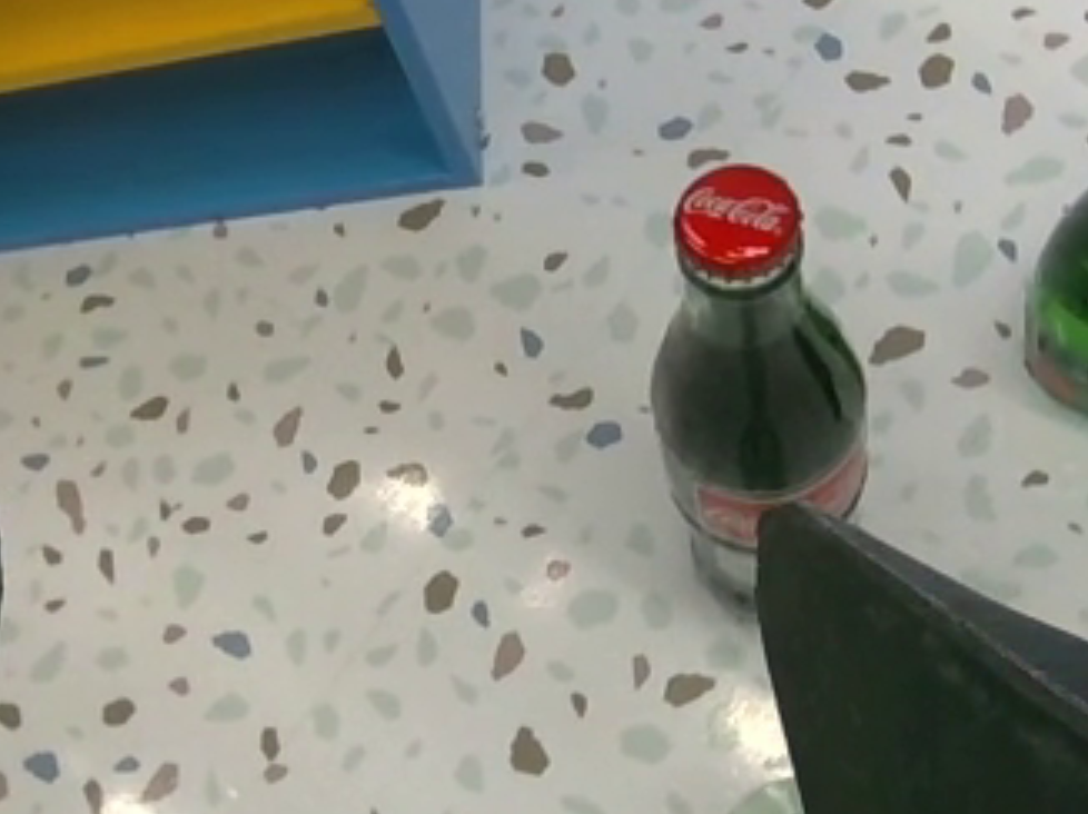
Q: what depth is the dark red-capped cola bottle at
(in cm)
A: 33.7
Q: the red cap how wide
(in cm)
A: 2.6
Q: Between the dark red-capped cola bottle located at 755,385 and the red cap located at 735,225, how far is it in cm?
A: 6.6
Q: Distance of the red cap from the lens in cm?
A: 28.5
